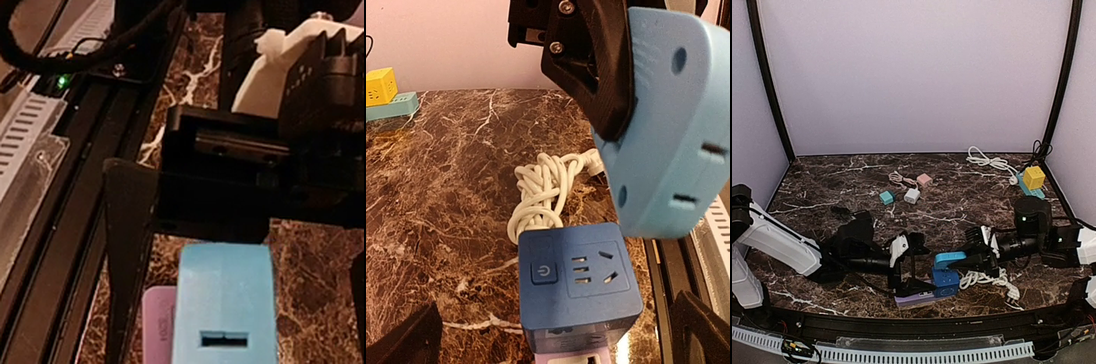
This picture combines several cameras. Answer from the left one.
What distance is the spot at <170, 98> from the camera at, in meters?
Estimated at 0.468 meters.
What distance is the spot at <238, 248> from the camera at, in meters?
Estimated at 0.084 meters.
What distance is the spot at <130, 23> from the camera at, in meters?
Estimated at 0.509 meters.
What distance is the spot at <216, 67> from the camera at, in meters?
Estimated at 0.523 meters.
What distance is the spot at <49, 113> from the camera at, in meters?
Estimated at 0.426 meters.
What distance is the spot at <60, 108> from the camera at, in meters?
Estimated at 0.433 meters.
